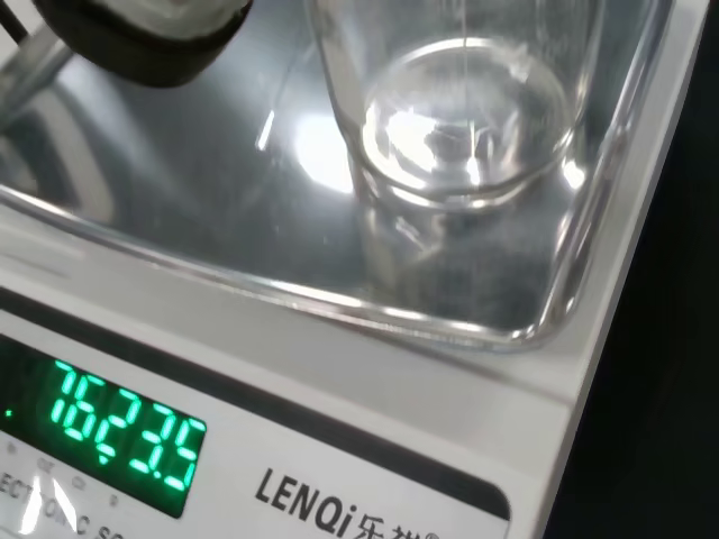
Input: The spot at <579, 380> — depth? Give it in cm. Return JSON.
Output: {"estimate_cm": 15.6}
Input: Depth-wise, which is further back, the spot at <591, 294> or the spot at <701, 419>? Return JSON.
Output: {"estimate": "spot at <701, 419>"}
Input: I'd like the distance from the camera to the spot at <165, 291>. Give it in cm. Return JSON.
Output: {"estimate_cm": 19.0}
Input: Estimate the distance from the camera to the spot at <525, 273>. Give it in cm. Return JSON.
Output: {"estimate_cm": 17.2}
